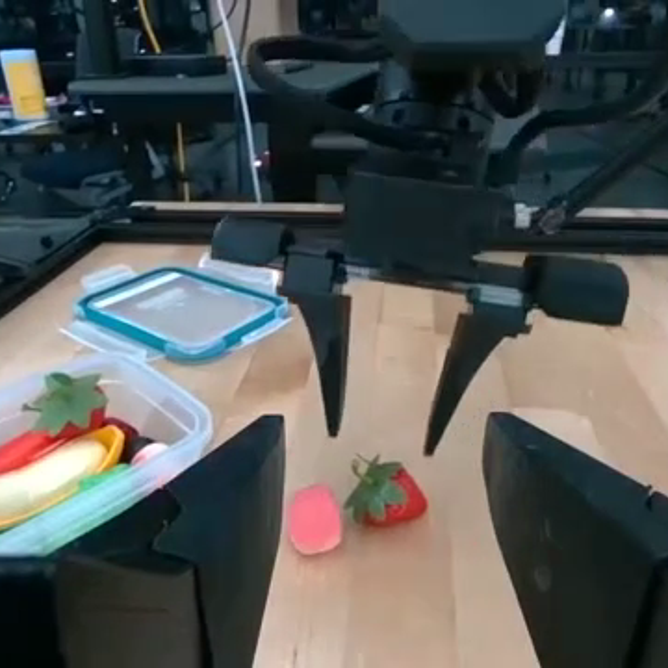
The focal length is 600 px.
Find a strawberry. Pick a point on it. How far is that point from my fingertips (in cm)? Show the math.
Where the fingertips would meet: pixel (386, 445), depth ~ 11.0 cm
Strawberry: pixel (388, 501), depth ~ 29.4 cm
Forward = object depth - fingertip depth = 29.4 - 11.0 = 18.4 cm
Right of the fingertips ~ 1.8 cm
Down from the fingertips ~ 6.0 cm
Distance = sqrt(forward**2 + right**2 + down**2) = sqrt(18.4**2 + 1.8**2 + 6.0**2) = 19.4 cm
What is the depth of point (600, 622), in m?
0.068
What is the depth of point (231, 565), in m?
0.072
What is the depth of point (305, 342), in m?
0.484
